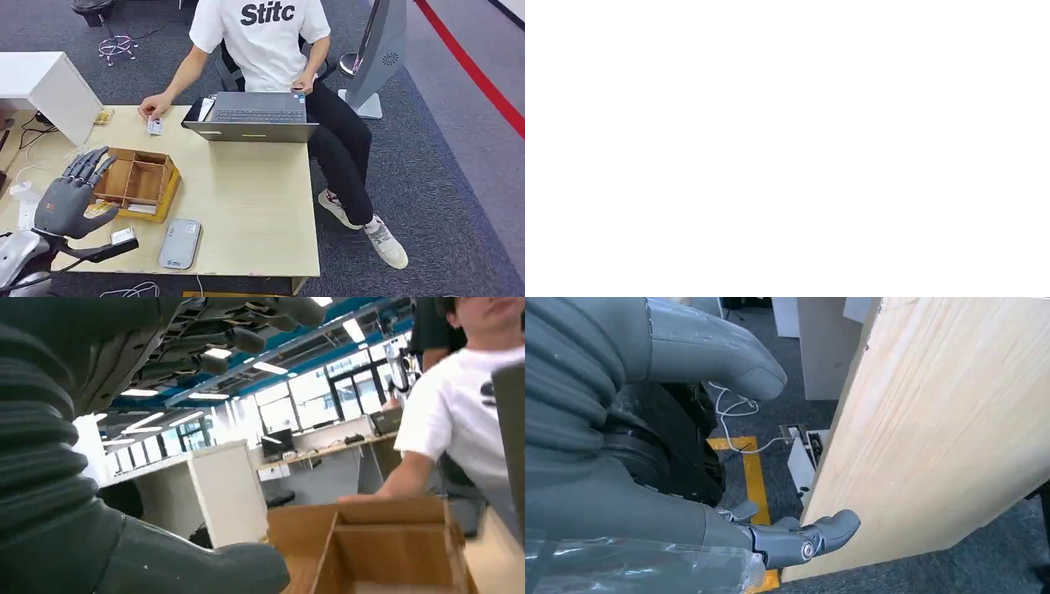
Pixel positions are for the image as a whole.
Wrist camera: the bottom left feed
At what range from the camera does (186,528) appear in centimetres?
65.7

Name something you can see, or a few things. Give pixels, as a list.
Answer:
- box (383, 545)

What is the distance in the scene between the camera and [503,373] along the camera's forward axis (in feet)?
0.800

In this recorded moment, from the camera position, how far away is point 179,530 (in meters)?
0.666
